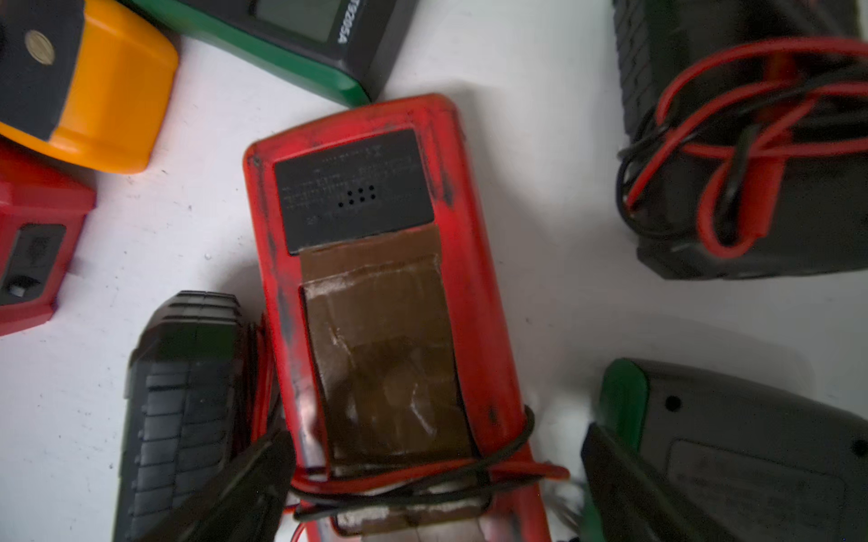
Query: In the tool frame, what's the up-or-down component of the offset to the orange multimeter seen at [88, 64] from the tool axis?
[A] 0.102 m down
[B] 0.102 m up
Result: B
Query: In the tool frame, what's the up-or-down component of the offset to the red multimeter seen at [363, 177] from the tool axis?
[A] 0.067 m down
[B] 0.067 m up
Result: B
Query: In the tool frame, what's the up-or-down component of the offset to the green multimeter seen at [327, 44] from the tool axis?
[A] 0.108 m up
[B] 0.108 m down
Result: A
Query: Still short of the green multimeter seen at [327, 44] after the jaws advance 0.18 m straight ahead?
[A] Yes
[B] No
Result: B
Query: How far ahead of the fingertips is the red multimeter seen at [363, 177], measured along the gripper's pointing direction?
[A] 0.173 m
[B] 0.024 m
[C] 0.047 m
[D] 0.090 m
Result: C
Query: how far ahead of the gripper tips is the orange multimeter seen at [88, 64] along its axis
[A] 0.042 m
[B] 0.080 m
[C] 0.153 m
[D] 0.022 m
Result: B
